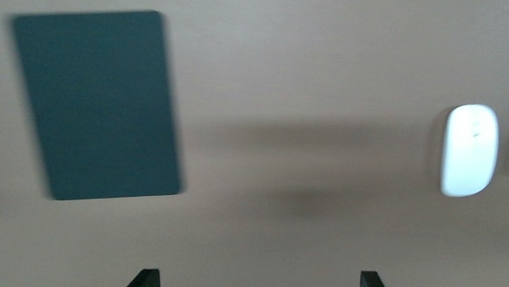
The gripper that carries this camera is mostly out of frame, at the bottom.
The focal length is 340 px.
Input: hmm, the white mouse... left of my hand or right?
a: left b: right
Output: b
Input: Ignoring left-right and up-down, how far ahead of the fingers along the approach axis is the white mouse?
a: 235 mm b: 905 mm c: 461 mm
Output: a
Input: Using the camera on my hand, how far up or down is the white mouse from where I point?
a: down: 42 mm b: up: 42 mm
Output: b
